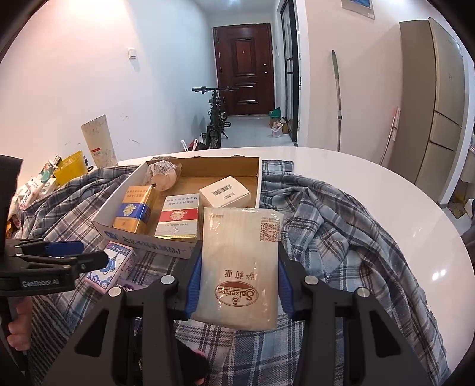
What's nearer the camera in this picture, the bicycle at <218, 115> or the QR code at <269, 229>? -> The QR code is nearer.
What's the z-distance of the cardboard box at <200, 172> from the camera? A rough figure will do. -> Looks like 34 cm.
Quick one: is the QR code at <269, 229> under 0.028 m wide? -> yep
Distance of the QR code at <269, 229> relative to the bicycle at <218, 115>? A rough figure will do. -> Close to 249 cm.
